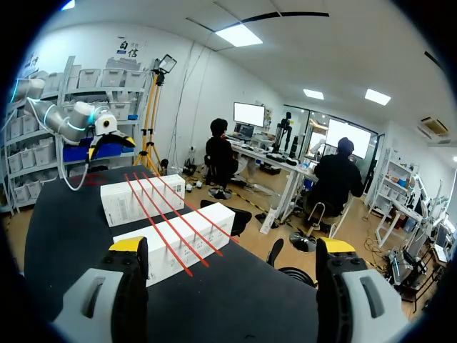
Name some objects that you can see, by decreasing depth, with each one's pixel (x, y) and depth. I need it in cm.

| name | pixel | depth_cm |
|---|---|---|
| computer monitor | [251, 114] | 238.0 |
| black office chair | [216, 174] | 197.0 |
| white storage bin | [121, 111] | 129.7 |
| white storage bin | [134, 78] | 128.0 |
| black office chair | [242, 218] | 85.8 |
| black office chair | [298, 274] | 83.5 |
| white box | [120, 206] | 33.1 |
| white box | [162, 264] | 22.8 |

